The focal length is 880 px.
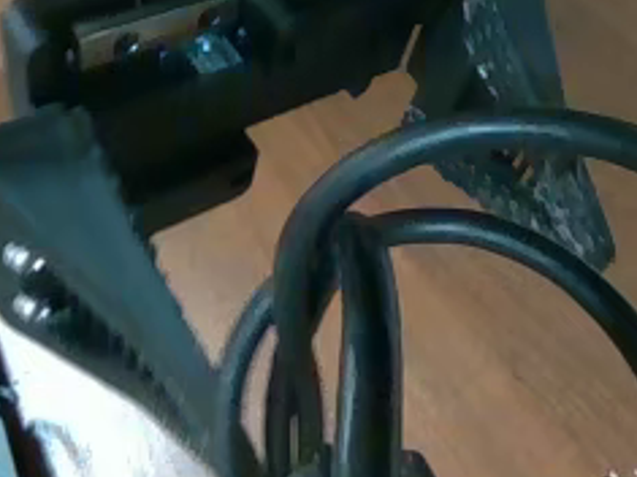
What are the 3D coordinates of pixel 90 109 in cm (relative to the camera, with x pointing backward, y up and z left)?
(-18.8, 2.8, 4.8)

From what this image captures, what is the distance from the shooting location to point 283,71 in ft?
0.67

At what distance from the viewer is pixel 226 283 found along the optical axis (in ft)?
2.34

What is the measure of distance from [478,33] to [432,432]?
16.25 inches

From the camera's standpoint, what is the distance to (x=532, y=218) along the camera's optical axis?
213 mm

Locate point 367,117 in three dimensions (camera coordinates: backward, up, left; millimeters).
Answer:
(-777, 108, -44)

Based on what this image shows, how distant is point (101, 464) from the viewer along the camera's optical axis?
2.117 feet

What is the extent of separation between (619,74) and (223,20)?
1.953 feet

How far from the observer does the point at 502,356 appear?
0.60 metres

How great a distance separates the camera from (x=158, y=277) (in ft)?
0.53

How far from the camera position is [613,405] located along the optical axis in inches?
21.72

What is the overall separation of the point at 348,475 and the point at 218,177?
0.483 feet

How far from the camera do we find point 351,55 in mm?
214

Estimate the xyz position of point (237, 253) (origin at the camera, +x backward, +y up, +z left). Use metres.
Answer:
(-0.728, -0.011, 0.065)

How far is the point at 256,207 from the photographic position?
75.4 centimetres

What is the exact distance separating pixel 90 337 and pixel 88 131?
0.145ft

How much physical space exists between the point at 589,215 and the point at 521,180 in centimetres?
2.0

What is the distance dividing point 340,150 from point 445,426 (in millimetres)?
277
